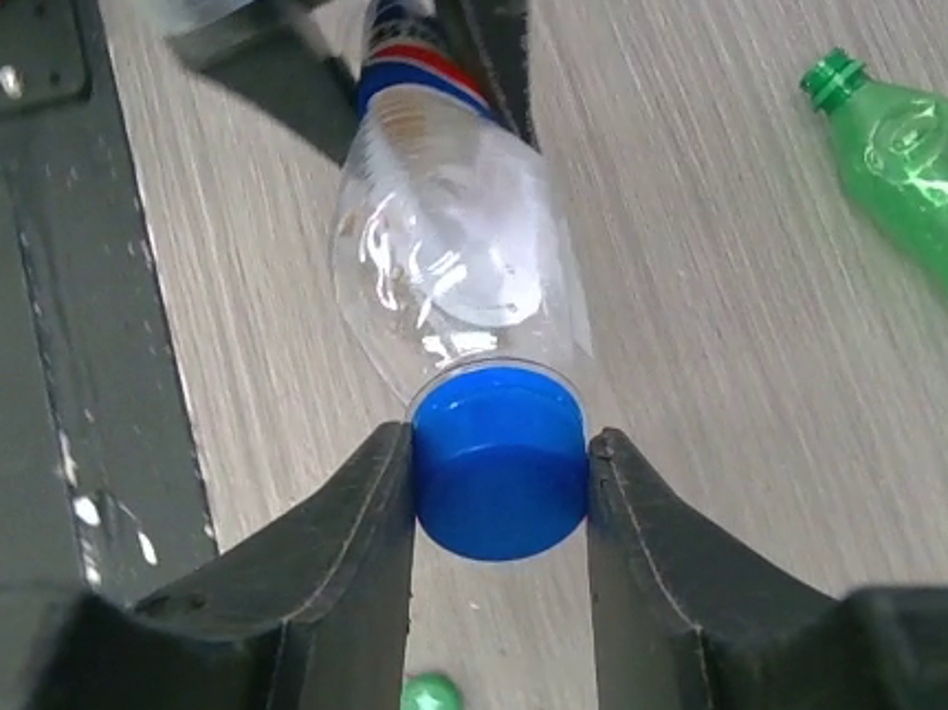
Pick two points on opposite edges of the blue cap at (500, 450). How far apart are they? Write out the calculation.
True size ~ 3.3 cm
Edges: (500, 363), (500, 561)
Size in the image = 561 - 363 = 198 px
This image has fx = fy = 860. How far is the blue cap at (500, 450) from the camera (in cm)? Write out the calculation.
Depth = focal length * true size / size in the image = 860 * 3.3 / 198 = 14.3 cm
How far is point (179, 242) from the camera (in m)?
0.43
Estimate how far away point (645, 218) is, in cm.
43.7
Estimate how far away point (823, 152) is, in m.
0.45
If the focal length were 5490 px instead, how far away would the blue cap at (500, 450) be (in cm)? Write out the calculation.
Depth = focal length * true size / size in the image = 5490 * 3.3 / 198 = 91.5 cm
